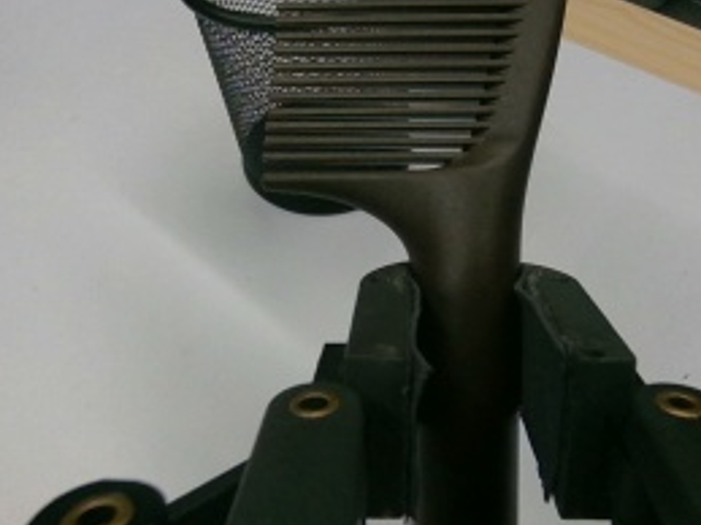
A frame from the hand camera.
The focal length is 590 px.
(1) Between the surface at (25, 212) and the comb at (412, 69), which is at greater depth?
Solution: surface at (25, 212)
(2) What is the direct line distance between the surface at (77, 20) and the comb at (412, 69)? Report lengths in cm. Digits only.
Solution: 37.8
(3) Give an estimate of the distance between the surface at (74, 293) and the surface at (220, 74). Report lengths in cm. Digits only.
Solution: 11.2
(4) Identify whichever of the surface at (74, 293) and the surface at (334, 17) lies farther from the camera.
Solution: surface at (74, 293)
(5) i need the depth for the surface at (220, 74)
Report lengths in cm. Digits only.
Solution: 23.9
